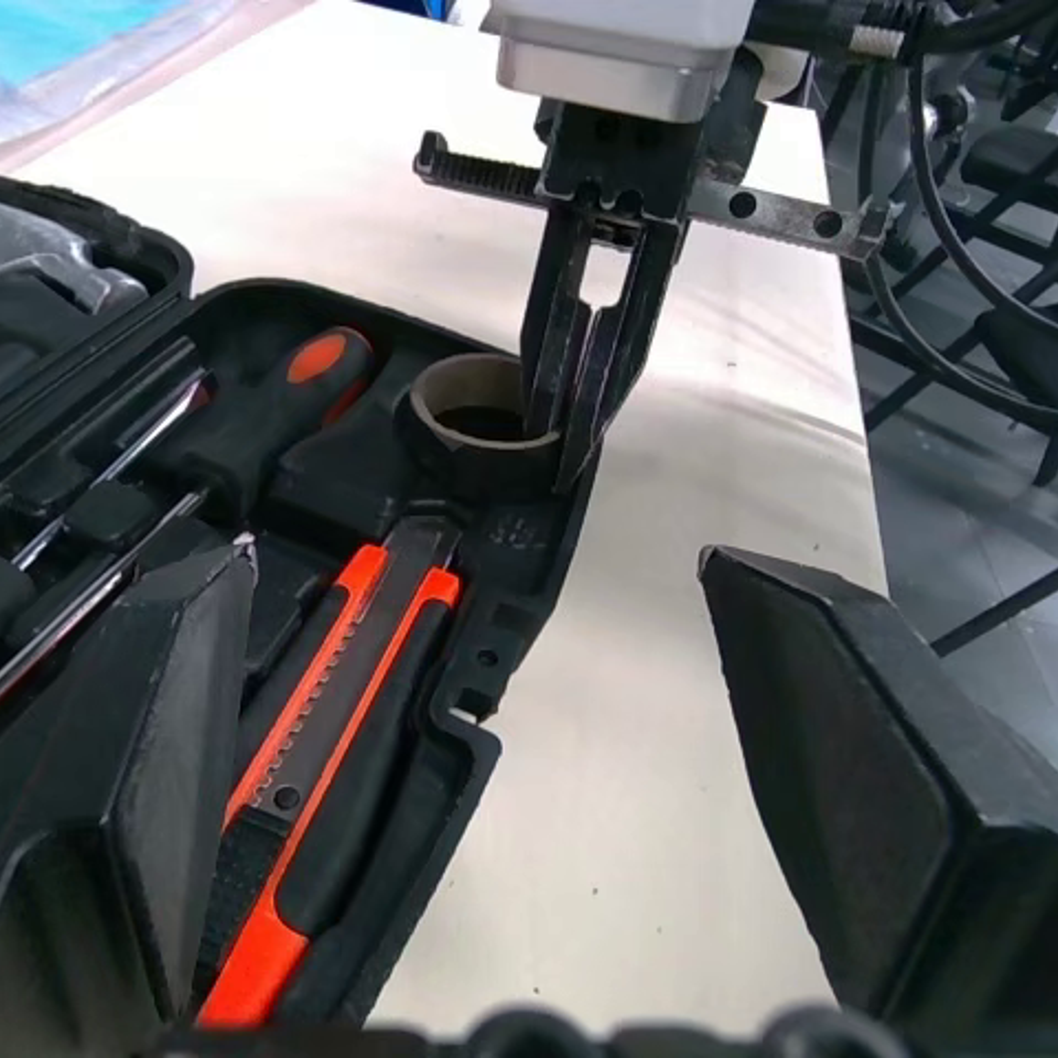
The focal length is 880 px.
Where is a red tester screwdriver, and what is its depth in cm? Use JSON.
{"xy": [305, 803], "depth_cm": 16.4}
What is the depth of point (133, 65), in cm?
46.2
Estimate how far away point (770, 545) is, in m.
0.267
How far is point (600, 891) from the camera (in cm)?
17.9
